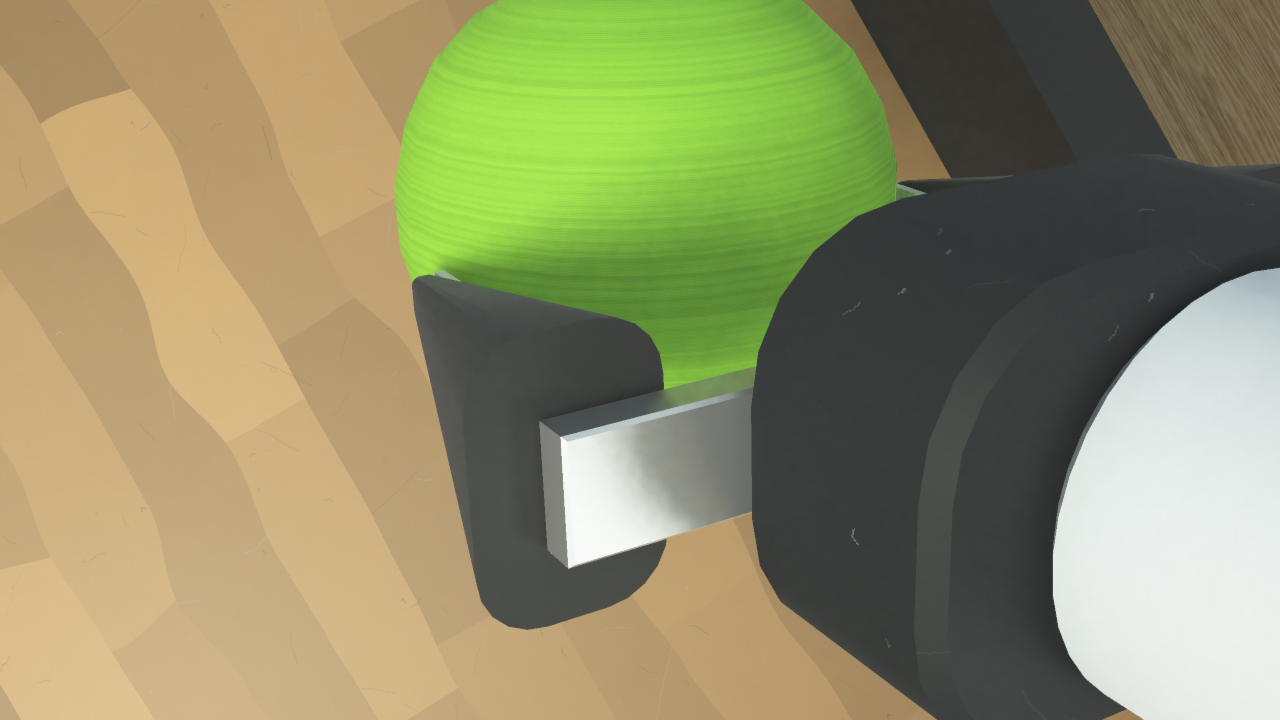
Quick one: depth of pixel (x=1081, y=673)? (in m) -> About 0.159 metres.
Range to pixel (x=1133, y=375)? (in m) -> About 0.143 metres.
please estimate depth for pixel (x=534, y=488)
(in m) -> About 0.165 metres.
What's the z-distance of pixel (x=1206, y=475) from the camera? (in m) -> About 0.133 metres.
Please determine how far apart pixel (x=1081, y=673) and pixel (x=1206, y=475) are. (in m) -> About 0.035 metres.
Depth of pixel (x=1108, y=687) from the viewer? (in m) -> About 0.151 metres.
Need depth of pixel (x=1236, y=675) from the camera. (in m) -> About 0.130 metres.
